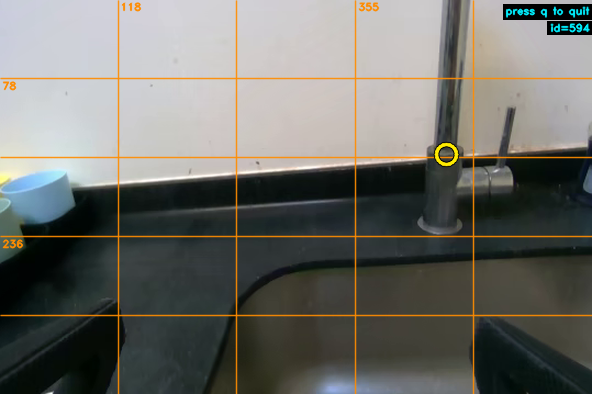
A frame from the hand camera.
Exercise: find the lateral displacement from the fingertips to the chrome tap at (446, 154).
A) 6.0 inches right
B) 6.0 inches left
A
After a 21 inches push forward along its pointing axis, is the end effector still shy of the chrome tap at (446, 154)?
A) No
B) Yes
A
